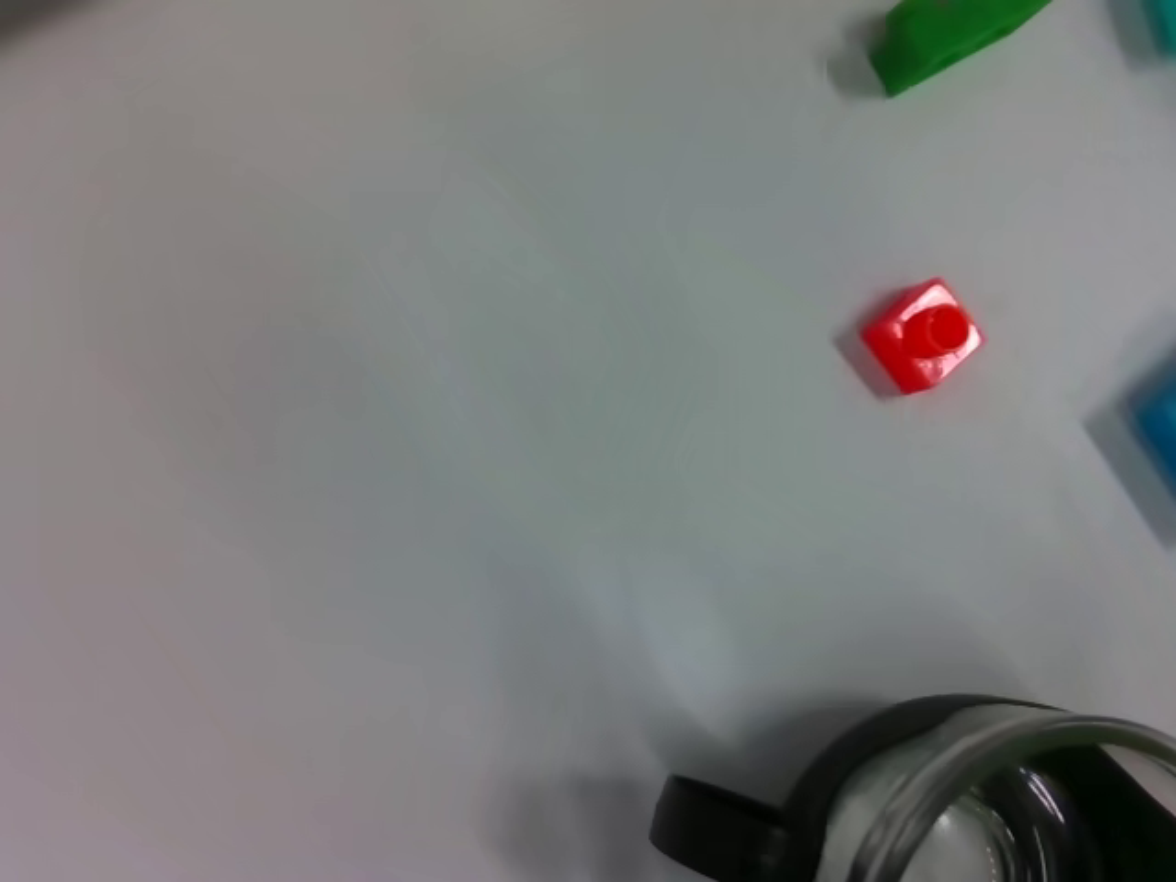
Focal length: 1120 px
(1) What does the small red block at (925, 335) measure across in cm? Leave out the unit.
Solution: 1.9
